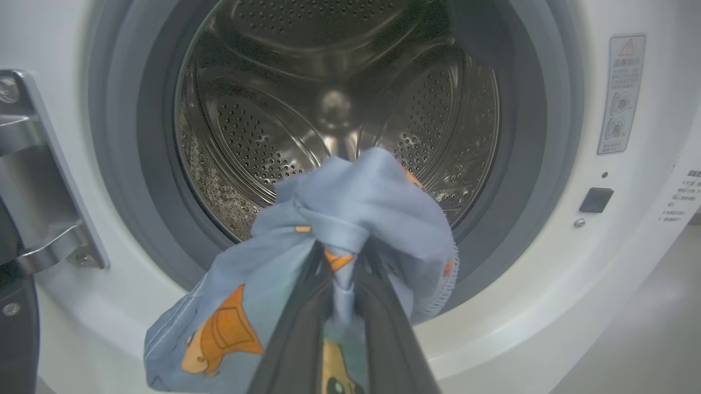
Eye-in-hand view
Query: At what distance from the camera does pixel (501, 243) appear, in cm? A rough figure will do. Just the number.
Result: 22
Query: Let me check the distance from pixel (299, 83) to pixel (651, 257). Answer in cm. A rough figure will do. Just the number.
Result: 45
Query: Which is the closer of the two, pixel (299, 83) or pixel (490, 263)?
Result: pixel (490, 263)
Query: What distance is pixel (549, 273) from the camera at, in cm? A rough figure will do. Just the number.
Result: 24
